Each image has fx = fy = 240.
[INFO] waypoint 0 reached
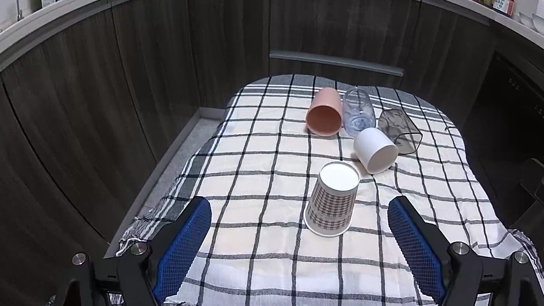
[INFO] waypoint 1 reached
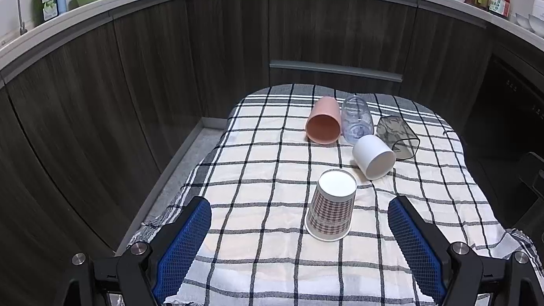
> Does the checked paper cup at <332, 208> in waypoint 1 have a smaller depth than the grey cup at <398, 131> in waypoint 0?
yes
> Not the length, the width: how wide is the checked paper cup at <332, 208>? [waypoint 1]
5.7 centimeters
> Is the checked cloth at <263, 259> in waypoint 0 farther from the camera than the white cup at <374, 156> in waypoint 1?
no
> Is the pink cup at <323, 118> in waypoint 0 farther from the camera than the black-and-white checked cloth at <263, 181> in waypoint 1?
yes
